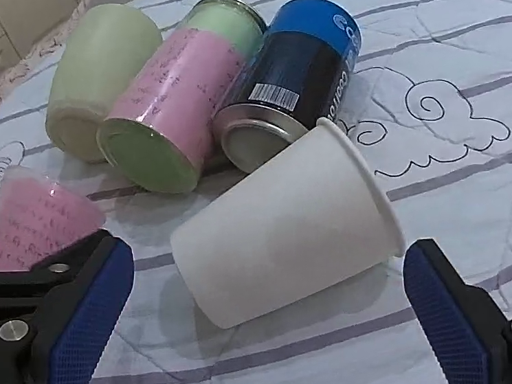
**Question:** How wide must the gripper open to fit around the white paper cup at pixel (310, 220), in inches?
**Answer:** About 2.3 inches

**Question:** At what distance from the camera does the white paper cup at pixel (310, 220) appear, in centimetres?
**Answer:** About 16.0 centimetres

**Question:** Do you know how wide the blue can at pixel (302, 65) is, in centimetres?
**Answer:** About 5.5 centimetres

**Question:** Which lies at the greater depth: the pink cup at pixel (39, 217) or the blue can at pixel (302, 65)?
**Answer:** The blue can

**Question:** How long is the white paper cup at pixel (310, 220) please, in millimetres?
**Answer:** About 84 millimetres

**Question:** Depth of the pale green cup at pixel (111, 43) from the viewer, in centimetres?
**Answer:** About 28.3 centimetres

